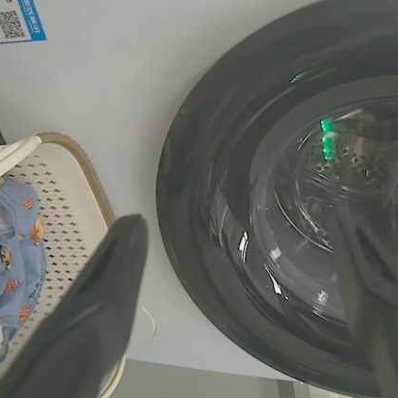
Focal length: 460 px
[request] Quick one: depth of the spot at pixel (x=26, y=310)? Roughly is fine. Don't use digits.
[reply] Fifty-three centimetres
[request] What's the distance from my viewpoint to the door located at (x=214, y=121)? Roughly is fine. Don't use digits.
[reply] Forty-one centimetres
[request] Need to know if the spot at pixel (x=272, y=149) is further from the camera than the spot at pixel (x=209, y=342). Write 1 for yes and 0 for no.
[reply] 0
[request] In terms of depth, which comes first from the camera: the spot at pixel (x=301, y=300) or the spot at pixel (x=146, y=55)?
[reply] The spot at pixel (x=146, y=55)
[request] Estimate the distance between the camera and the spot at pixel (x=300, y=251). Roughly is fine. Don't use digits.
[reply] Fifty-six centimetres
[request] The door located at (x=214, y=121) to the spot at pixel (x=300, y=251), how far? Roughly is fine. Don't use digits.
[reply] Twenty-two centimetres
